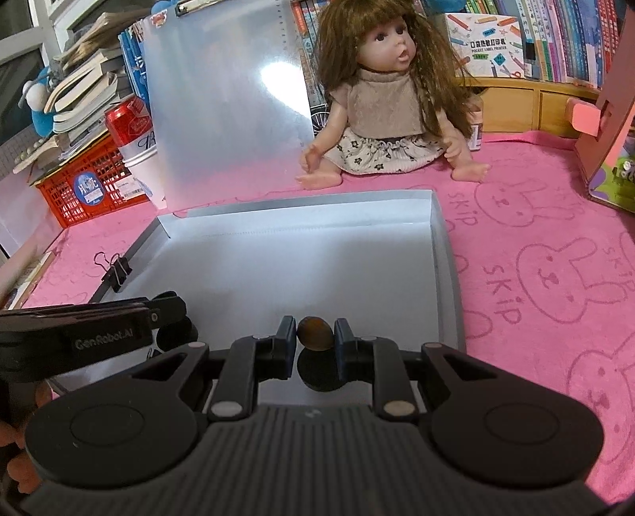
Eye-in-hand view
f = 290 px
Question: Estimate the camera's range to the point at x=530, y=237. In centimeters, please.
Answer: 20.4

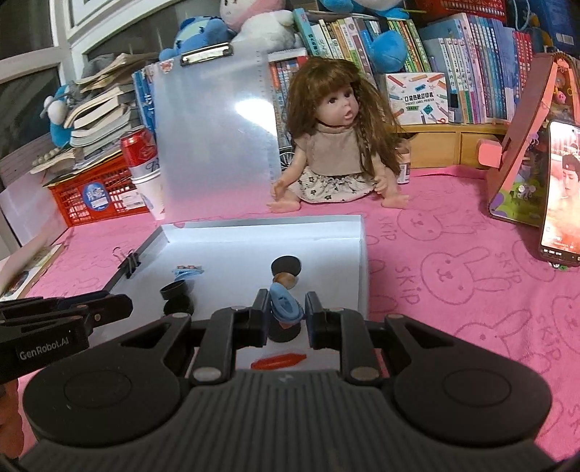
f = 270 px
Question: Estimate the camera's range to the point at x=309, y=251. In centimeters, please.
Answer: 31.8

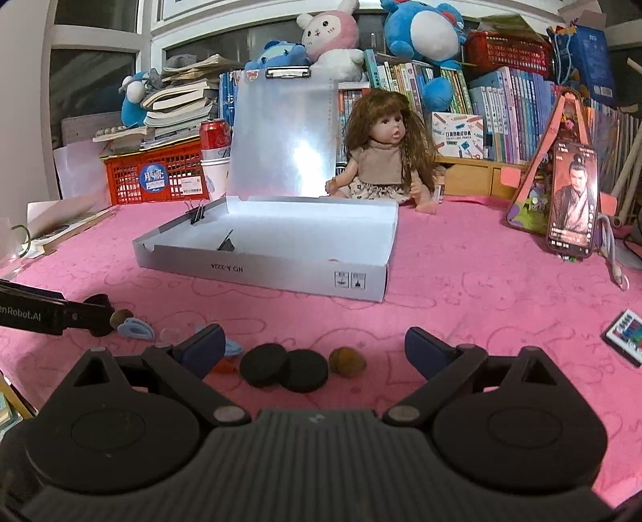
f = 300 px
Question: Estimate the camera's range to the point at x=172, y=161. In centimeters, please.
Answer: 65.5

